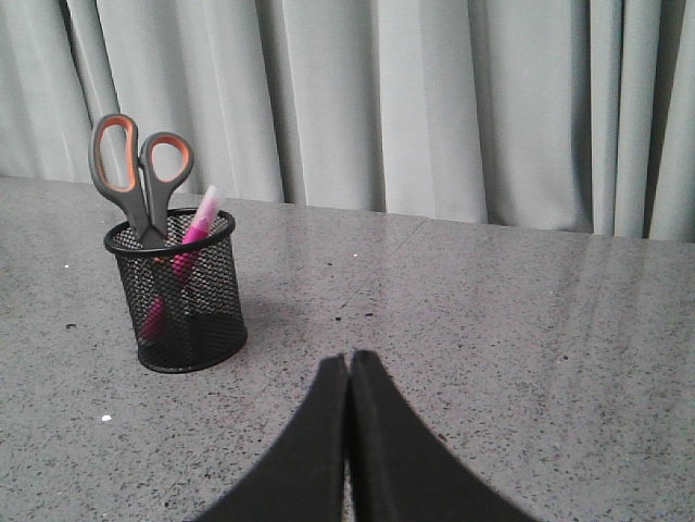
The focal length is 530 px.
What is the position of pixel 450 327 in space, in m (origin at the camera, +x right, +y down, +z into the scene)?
(0.078, 0.062, 0.420)

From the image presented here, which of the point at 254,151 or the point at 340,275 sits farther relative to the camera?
the point at 254,151

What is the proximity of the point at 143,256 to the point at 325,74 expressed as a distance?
1.324ft

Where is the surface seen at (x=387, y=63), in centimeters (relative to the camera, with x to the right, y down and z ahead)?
(4.2, -21.8, 62.7)

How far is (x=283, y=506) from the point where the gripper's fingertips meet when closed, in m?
0.06

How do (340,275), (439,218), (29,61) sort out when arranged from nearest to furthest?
(340,275) → (439,218) → (29,61)

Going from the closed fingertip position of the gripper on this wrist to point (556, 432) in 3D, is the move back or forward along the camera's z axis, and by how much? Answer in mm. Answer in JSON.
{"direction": "forward", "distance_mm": 190}

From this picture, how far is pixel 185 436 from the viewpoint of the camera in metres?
0.32

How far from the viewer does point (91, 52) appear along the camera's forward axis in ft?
2.56

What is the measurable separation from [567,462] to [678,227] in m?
0.41

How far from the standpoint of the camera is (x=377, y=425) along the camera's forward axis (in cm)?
8.3

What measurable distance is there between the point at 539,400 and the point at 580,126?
0.38 metres

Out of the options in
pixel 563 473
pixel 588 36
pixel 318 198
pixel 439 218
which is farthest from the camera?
pixel 318 198

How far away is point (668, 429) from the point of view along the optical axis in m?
0.30

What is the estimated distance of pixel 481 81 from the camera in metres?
0.61

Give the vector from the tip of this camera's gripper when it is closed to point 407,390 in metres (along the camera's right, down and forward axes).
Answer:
(0.036, 0.060, 0.231)

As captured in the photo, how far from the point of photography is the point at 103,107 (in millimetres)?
810

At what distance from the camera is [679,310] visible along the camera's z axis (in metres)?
0.43

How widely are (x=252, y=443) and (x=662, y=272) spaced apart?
0.40 meters

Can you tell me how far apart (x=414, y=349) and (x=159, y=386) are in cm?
18.1

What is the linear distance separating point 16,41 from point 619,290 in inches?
36.61

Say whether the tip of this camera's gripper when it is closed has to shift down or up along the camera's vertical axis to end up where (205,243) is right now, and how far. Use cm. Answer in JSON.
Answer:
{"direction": "up", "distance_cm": 3.6}

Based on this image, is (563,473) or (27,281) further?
(27,281)

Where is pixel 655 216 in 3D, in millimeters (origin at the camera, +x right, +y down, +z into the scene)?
(333, -36, 588)

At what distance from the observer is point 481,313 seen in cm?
43.8

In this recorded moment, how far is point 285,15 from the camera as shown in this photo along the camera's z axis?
650 millimetres
